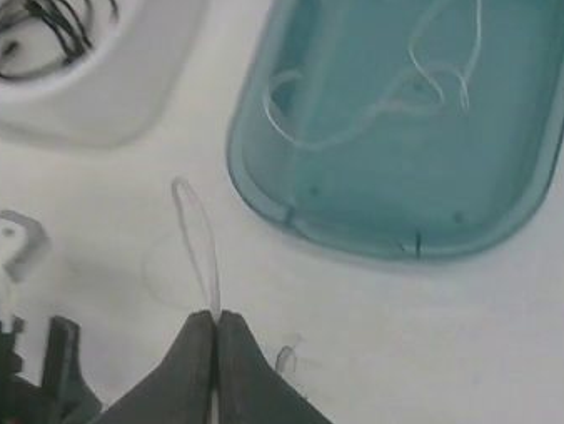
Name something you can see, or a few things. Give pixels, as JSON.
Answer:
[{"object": "thin white cable", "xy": [197, 237]}]

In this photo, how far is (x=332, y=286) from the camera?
0.57m

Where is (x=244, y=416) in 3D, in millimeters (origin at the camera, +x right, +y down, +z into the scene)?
(-5, 28, 87)

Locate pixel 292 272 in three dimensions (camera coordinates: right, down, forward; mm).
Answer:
(9, 54, 588)

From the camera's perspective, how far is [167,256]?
622mm

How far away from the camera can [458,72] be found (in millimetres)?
634

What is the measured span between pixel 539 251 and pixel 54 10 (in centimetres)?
60.0

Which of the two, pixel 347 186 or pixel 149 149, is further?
pixel 149 149

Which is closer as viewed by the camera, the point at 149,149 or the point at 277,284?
the point at 277,284

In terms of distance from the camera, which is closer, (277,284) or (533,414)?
(533,414)

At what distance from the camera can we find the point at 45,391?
0.42 m

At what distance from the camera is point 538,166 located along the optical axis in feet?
1.61

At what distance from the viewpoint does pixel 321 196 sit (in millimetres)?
604

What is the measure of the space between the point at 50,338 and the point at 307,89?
0.35 meters

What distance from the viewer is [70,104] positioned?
58.1cm

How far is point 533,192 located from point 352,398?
0.687 ft

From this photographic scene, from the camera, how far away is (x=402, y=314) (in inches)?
21.69

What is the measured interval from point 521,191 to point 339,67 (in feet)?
0.78
